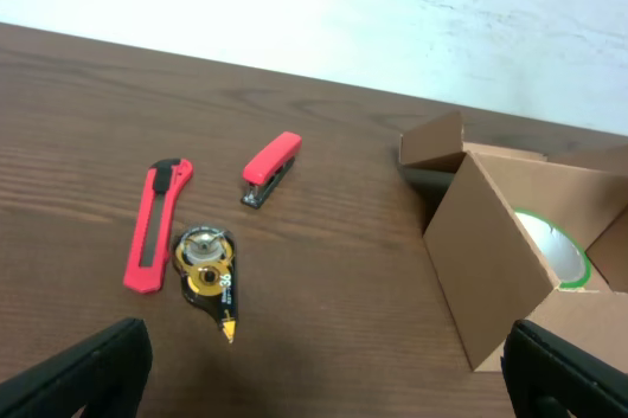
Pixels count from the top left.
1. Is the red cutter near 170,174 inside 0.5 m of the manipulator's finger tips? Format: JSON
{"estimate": true}
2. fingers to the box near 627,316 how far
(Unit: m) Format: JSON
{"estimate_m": 0.242}
